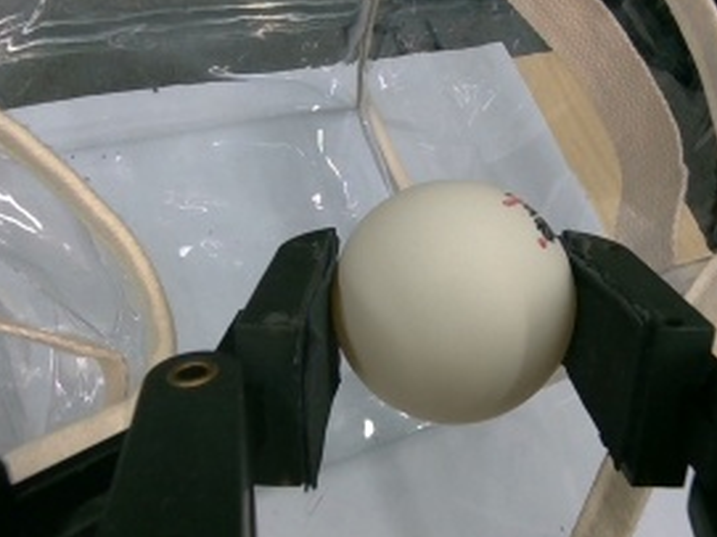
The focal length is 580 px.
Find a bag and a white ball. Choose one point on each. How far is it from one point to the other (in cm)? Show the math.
Bag: at (252, 75), depth ≈ 35.6 cm
White ball: at (453, 308), depth ≈ 7.7 cm
Difference in the image plane ≈ 15.0 cm
Depth difference = 35.6 − 7.7 = 27.9 cm
Distance = √(difference in the image plane² + depth difference²) = √(15.0² + 27.9²) = 31.7 cm
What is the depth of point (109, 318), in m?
0.28
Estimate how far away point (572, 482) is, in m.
0.30
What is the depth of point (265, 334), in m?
0.07
